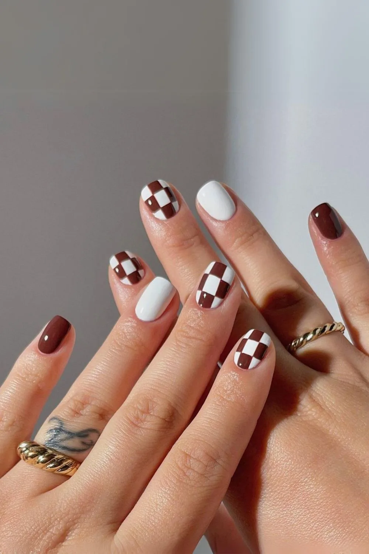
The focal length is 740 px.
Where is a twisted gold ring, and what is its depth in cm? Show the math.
Location: (46, 458)
Endpoints: (17, 447), (76, 469)
Size in the image = √((76 − 17)² + (469 − 447)²) = 63 px
Real size ≈ 2.0 cm
Distance from the camera = focal length × real size ÷ size in the image = 740 × 2.0 ÷ 63 = 23.5 cm
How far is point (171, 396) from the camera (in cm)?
23.4
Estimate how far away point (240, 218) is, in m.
0.280
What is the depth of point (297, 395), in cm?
24.5
